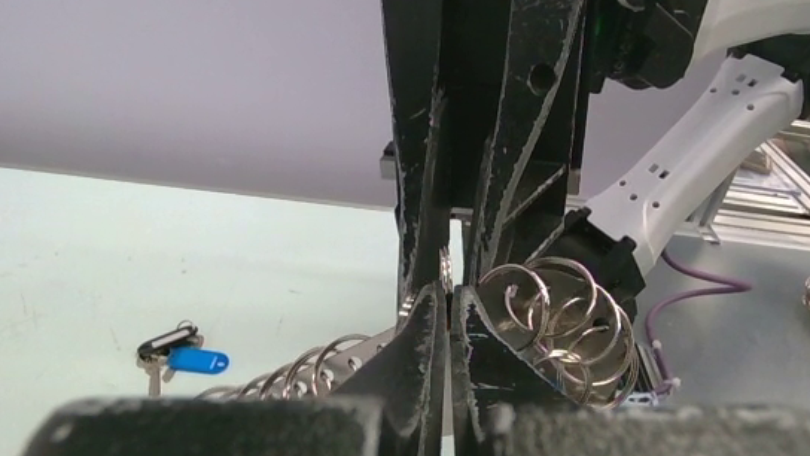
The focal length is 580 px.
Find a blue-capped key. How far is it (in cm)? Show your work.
Location: (183, 359)
Edge pixels: (169, 357), (228, 364)
Apparent size = √((228 − 169)² + (364 − 357)²) = 59 px
Physical size ≈ 4.8 cm
Distance = focal length × physical size ÷ apparent size = 580 × 4.8 ÷ 59 = 47.2 cm
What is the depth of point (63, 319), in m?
0.50
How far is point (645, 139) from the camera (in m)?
0.76
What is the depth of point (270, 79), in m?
0.70
